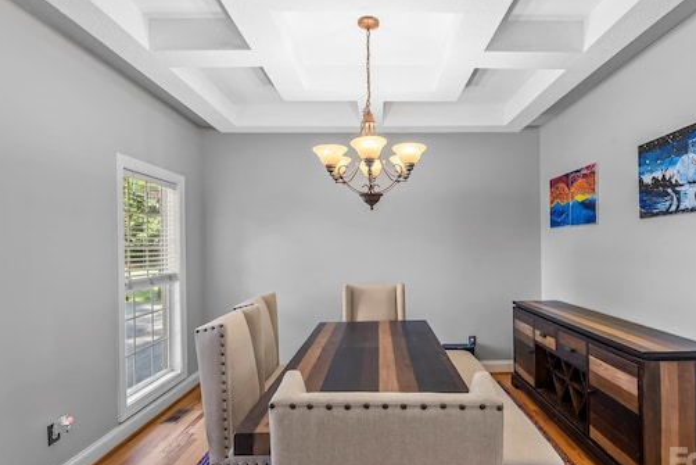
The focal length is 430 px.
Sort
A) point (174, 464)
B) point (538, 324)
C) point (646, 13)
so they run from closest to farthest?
1. point (646, 13)
2. point (174, 464)
3. point (538, 324)

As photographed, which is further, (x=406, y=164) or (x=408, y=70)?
(x=408, y=70)

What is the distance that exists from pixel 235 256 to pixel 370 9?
3.04 meters

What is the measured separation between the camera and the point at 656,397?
2013 mm

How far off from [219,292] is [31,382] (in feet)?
7.58

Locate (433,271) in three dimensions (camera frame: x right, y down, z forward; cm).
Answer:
(91, 41, 449)

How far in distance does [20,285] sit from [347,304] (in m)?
2.13

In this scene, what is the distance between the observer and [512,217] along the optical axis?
4.48 meters

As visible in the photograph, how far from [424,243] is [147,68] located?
292 centimetres

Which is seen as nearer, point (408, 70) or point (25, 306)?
point (25, 306)

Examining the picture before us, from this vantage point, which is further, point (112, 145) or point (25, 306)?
point (112, 145)

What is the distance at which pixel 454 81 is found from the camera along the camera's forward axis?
3249 mm

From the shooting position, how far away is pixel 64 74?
255 cm

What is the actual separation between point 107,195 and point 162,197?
0.97m

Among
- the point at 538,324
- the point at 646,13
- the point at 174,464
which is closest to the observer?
the point at 646,13

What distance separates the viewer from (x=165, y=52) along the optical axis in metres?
2.67

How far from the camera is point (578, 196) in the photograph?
3571mm

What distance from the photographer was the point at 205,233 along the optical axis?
458cm

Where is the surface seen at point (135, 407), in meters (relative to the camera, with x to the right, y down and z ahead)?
(-1.55, 1.28, 3.21)

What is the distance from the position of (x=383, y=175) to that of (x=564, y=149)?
1780mm

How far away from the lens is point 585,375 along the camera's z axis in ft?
8.52

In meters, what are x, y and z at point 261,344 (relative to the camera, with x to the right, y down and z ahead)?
(-0.51, 0.67, 2.58)

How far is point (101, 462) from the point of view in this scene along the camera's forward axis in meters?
2.77
